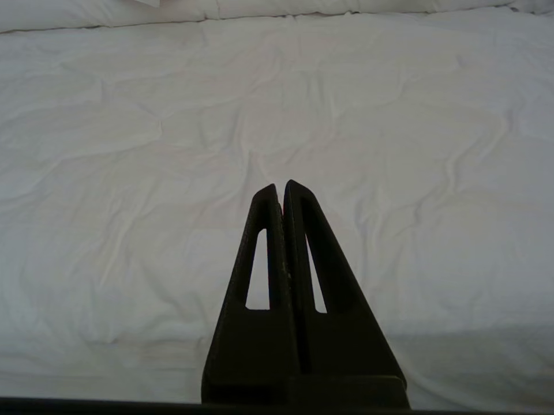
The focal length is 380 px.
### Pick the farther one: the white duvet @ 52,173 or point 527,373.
The white duvet @ 52,173.

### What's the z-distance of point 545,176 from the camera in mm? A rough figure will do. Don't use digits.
Five hundred sixty millimetres.

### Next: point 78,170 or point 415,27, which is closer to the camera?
Point 78,170.

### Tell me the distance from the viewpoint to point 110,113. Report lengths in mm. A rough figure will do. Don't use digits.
Six hundred sixty-seven millimetres.

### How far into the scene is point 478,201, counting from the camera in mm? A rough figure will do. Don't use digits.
Five hundred sixteen millimetres.

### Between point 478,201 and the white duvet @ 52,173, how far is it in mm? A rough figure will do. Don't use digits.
Six hundred two millimetres.

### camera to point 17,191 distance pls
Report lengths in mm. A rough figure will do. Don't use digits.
Four hundred ninety-five millimetres.

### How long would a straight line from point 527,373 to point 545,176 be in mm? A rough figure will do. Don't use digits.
Two hundred eighty-three millimetres.

